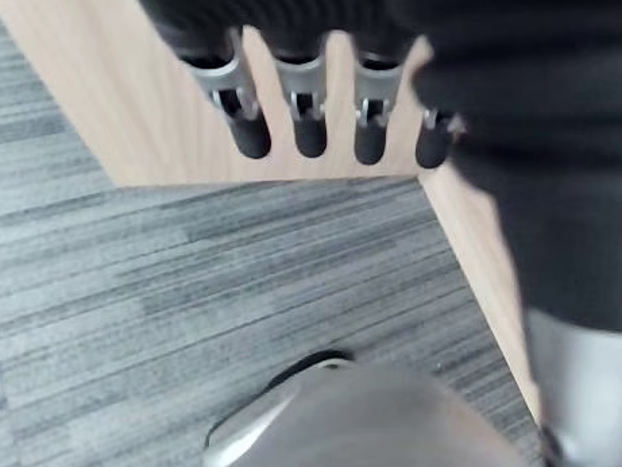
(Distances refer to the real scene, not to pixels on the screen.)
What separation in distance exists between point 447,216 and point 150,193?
0.421m

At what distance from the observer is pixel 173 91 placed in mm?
348

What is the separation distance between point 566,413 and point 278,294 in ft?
1.666

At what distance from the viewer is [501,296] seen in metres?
0.549

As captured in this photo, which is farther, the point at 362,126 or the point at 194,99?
the point at 194,99

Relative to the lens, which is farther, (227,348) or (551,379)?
(227,348)

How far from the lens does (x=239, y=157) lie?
0.472 m

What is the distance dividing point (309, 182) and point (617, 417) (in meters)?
0.573

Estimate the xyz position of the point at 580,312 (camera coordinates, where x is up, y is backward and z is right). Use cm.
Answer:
(-1.0, -4.7, 3.3)

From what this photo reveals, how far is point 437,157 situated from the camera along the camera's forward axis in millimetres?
145

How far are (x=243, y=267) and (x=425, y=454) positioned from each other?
500 mm

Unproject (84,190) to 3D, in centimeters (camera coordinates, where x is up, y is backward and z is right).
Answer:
(5.5, -57.1, -28.5)

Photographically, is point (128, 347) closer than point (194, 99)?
No

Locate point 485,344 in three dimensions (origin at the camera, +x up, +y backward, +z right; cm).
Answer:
(-16.3, -56.9, 25.5)

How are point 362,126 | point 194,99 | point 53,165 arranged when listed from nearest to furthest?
point 362,126, point 194,99, point 53,165

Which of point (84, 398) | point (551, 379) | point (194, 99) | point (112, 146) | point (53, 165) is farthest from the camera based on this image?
point (53, 165)

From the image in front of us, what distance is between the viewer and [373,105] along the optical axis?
0.425 ft

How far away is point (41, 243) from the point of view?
0.543 m

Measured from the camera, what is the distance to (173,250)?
0.560 meters

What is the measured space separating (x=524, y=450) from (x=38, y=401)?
0.595m

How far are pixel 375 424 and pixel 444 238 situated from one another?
56.2 cm

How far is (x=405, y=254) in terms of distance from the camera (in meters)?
0.599

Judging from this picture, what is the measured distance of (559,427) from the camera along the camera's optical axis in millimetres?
60
